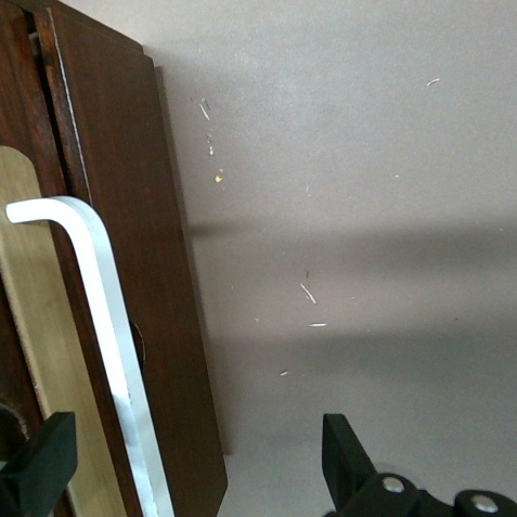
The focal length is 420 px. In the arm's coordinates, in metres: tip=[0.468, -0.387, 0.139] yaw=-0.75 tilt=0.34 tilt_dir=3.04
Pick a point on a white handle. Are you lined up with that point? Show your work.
White handle: pixel (69, 211)
Going straight down, the gripper lands at: (267, 294)
Error right in the image ~ -0.041 m
Error up in the image ~ 0.084 m
Image right, in the arm's axes = (cos(yaw), sin(yaw)) = (cos(-0.75), sin(-0.75)) = (0.732, -0.682)
Image up, in the arm's axes = (-sin(yaw), cos(yaw)) = (0.682, 0.732)
Move = error right * image right + error up * image up = -0.041 * (0.732, -0.682) + 0.084 * (0.682, 0.732) = (0.027, 0.089) m
Goal = tip + move = (0.468, -0.387) + (0.027, 0.089) = (0.495, -0.298) m
Distance to move = sqrt(0.027**2 + 0.089**2) = 0.093 m
Lined up (within 0.02 m)? 0.093 >= 0.02, so no
